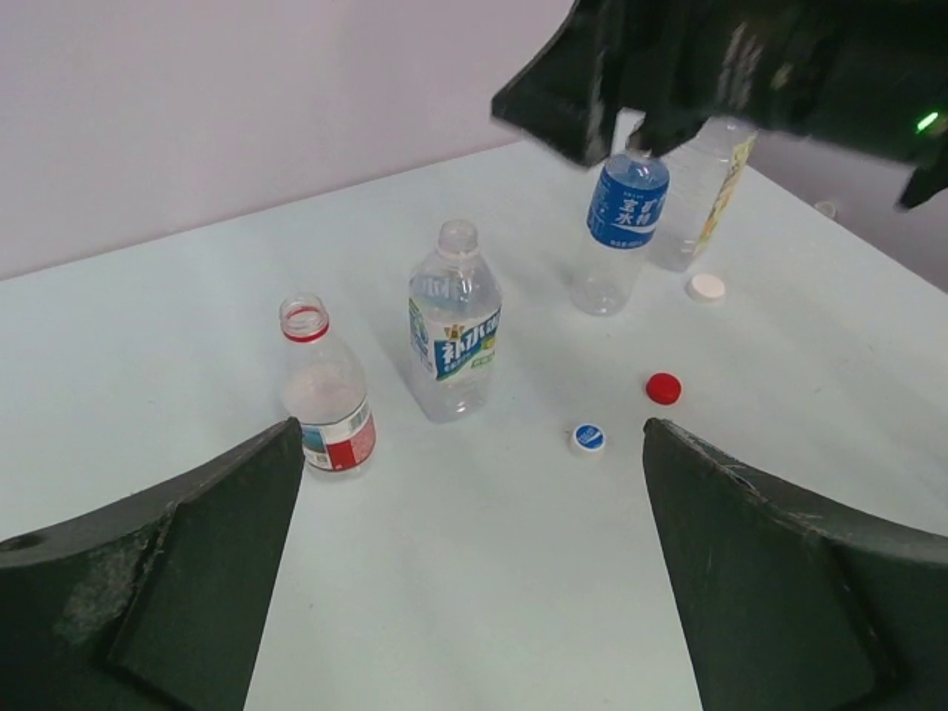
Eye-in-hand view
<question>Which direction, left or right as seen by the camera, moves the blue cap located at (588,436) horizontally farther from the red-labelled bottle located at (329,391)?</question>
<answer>right</answer>
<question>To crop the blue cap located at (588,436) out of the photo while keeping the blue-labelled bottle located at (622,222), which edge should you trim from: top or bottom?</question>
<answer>bottom</answer>
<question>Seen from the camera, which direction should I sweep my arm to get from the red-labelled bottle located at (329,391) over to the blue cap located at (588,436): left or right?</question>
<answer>right</answer>
